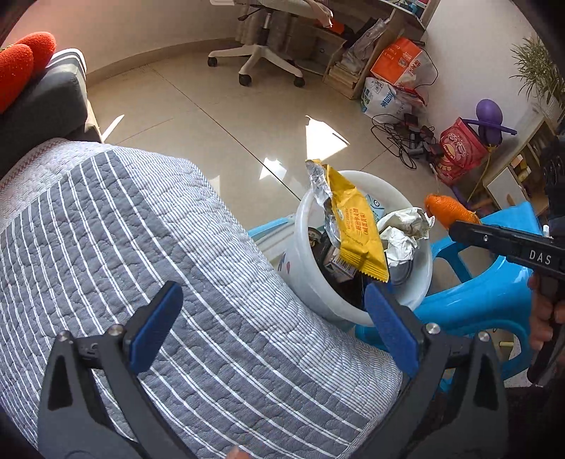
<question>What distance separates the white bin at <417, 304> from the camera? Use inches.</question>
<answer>Approximately 7.4 inches.</answer>
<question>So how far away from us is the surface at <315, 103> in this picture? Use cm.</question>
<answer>Depth: 95.7 centimeters.</answer>
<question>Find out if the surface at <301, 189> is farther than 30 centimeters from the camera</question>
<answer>Yes</answer>
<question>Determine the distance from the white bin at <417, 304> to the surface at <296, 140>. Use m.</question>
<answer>Looks like 0.700 meters.</answer>
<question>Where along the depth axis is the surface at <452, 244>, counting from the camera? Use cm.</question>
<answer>Its depth is about 42.2 centimeters.</answer>
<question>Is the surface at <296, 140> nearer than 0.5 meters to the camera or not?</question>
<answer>No</answer>
